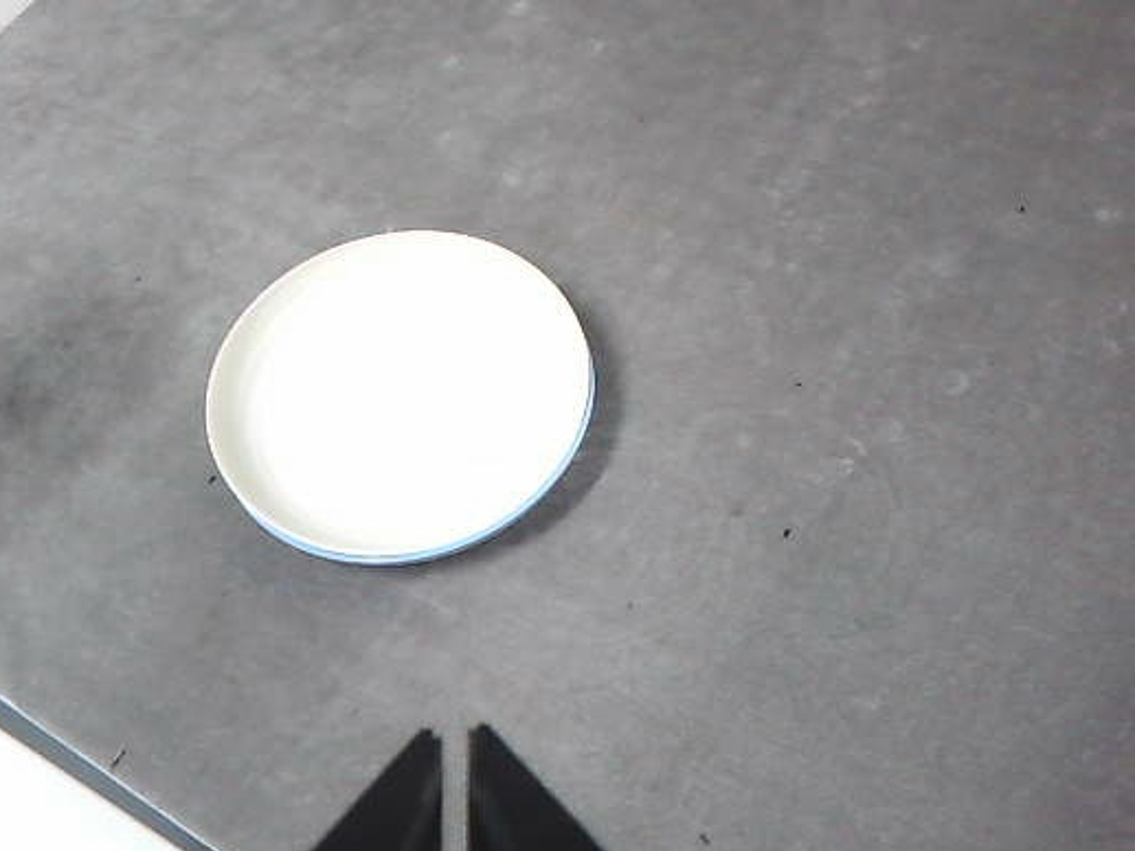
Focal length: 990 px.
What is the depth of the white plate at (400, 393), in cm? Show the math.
Actual size ≈ 19.9 cm
Edge pixels: (229, 482), (572, 310)
Size in pixels = √((572 - 229)² + (482 - 310)²) = 384 px
Depth = focal length · actual size / size in pixels = 990 · 19.9 / 384 = 51.3 cm
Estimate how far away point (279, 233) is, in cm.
63.8
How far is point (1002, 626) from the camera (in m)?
0.419
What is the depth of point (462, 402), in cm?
52.5
